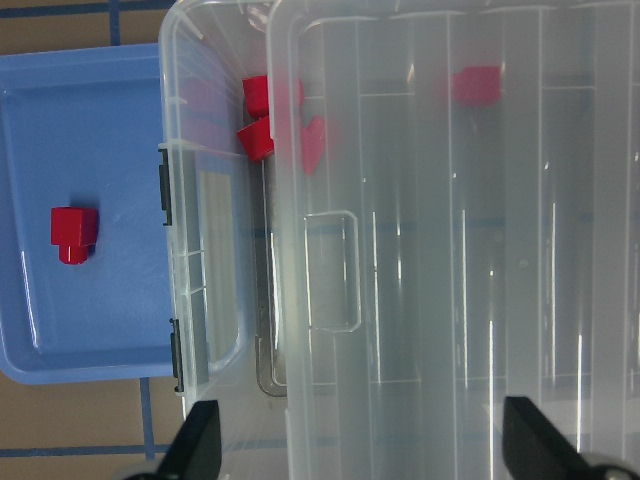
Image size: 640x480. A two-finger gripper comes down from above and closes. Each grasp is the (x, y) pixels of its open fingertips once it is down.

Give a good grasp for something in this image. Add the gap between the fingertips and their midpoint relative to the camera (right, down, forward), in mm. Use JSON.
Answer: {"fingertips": [[68, 199], [88, 268]], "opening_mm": 71, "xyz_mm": [-245, -8, 465]}

